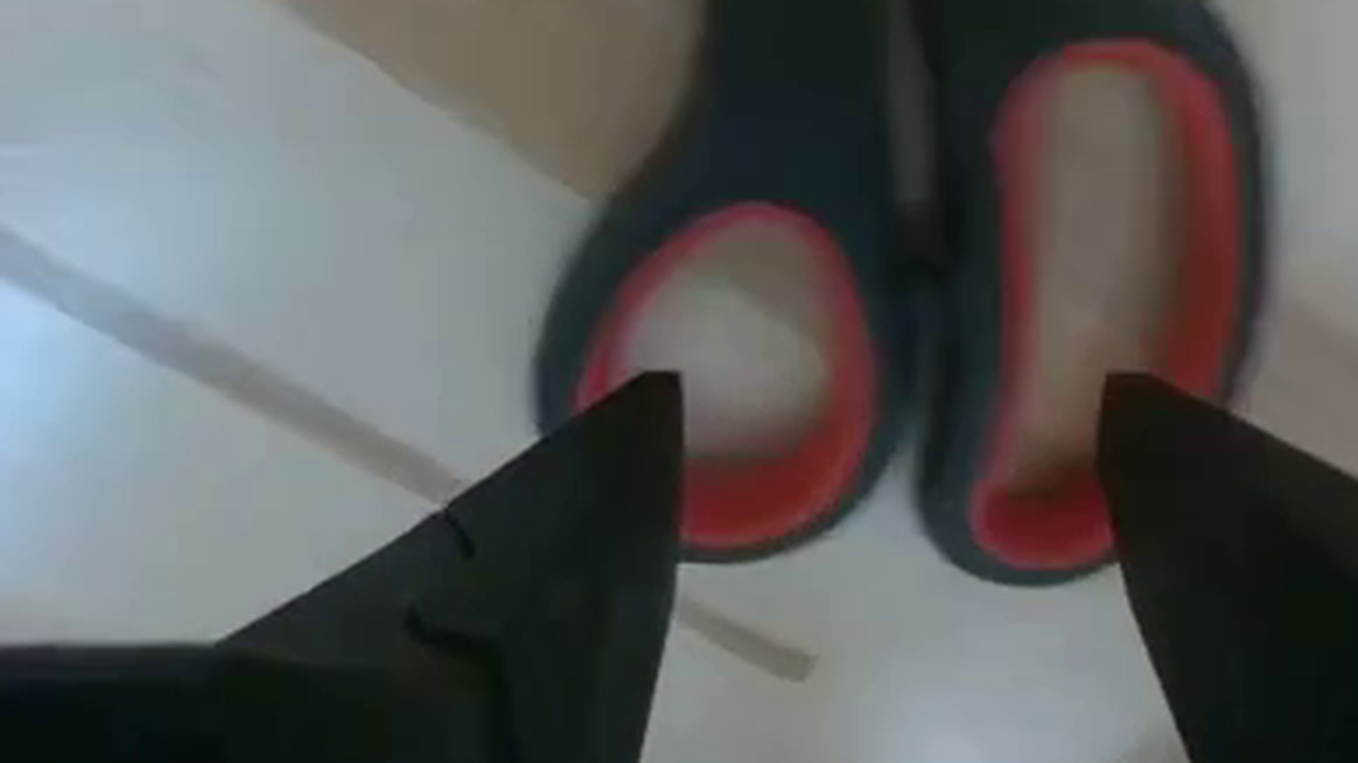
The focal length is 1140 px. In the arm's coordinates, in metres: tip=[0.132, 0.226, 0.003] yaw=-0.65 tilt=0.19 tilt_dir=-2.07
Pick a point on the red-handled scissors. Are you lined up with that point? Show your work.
Red-handled scissors: at (890, 288)
Going straight down, the gripper lands at: (882, 329)
Gap right in the image ≈ 0.001 m
Gap up in the image ≈ 0.005 m
Image right, in the arm's axes = (cos(yaw), sin(yaw)) = (cos(-0.65), sin(-0.65)) = (0.796, -0.605)
Image up, in the arm's axes = (-sin(yaw), cos(yaw)) = (0.605, 0.796)
Move = gap right × image right + gap up × image up = 0.001 × (0.796, -0.605) + 0.005 × (0.605, 0.796) = (0.004, 0.003) m
New position = tip + move = (0.132, 0.226) + (0.004, 0.003) = (0.136, 0.229) m
Length of the move = √(0.004² + 0.003²) = 0.005 m
Lined up (within 0.02 m)? 0.005 < 0.02, so yes
